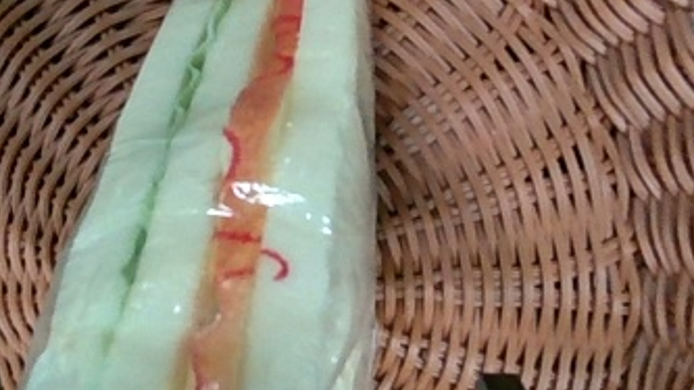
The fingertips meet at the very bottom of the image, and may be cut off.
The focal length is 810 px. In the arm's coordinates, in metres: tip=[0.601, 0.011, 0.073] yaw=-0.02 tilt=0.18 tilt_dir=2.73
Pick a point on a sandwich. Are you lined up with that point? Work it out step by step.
Sandwich: at (228, 324)
Going straight down, the gripper lands at: (245, 384)
Gap right in the picture: about 0.005 m (as if seen from straight overhead; perspective puts the point's pixel left of the landing spot)
Gap up in the picture: about 0.023 m
Picture right, in the arm's axes = (cos(yaw), sin(yaw)) = (cos(-0.02), sin(-0.02)) = (1.000, -0.020)
Picture up, in the arm's axes = (-sin(yaw), cos(yaw)) = (0.020, 1.000)
Move = gap right * picture right + gap up * picture up = 0.005 * (1.000, -0.020) + 0.023 * (0.020, 1.000) = (0.005, 0.023) m
Goal = tip + move = (0.601, 0.011) + (0.005, 0.023) = (0.606, 0.034) m
Distance to move = sqrt(0.005^2 + 0.023^2) = 0.024 m
Lined up (within 0.02 m)? 0.024 >= 0.02, so no
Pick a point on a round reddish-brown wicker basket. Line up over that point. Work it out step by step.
Round reddish-brown wicker basket: at (613, 138)
Going straight down, the gripper lands at: (245, 384)
Gap right in the picture: about 0.082 m
Gap up in the picture: about 0.044 m
Picture right, in the arm's axes = (cos(yaw), sin(yaw)) = (cos(-0.02), sin(-0.02)) = (1.000, -0.020)
Picture up, in the arm's axes = (-sin(yaw), cos(yaw)) = (0.020, 1.000)
Move = gap right * picture right + gap up * picture up = 0.082 * (1.000, -0.020) + 0.044 * (0.020, 1.000) = (0.083, 0.042) m
Goal = tip + move = (0.601, 0.011) + (0.083, 0.042) = (0.684, 0.053) m
Distance to move = sqrt(0.083^2 + 0.042^2) = 0.093 m
Lined up before moving (within 0.02 m)? 0.093 >= 0.02, so no
